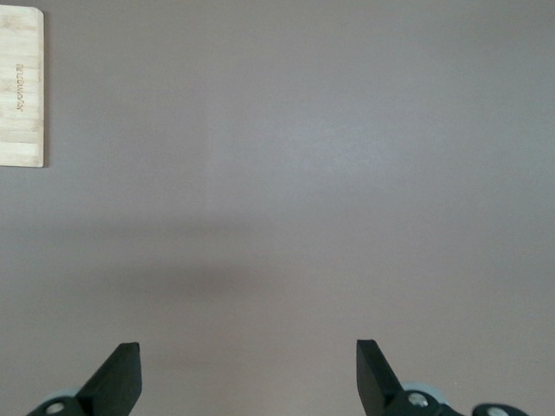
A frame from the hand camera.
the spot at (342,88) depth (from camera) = 583mm
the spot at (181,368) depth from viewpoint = 619mm
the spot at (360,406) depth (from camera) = 632mm
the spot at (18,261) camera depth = 596mm
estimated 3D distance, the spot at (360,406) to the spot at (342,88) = 540mm
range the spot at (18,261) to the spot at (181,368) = 325mm
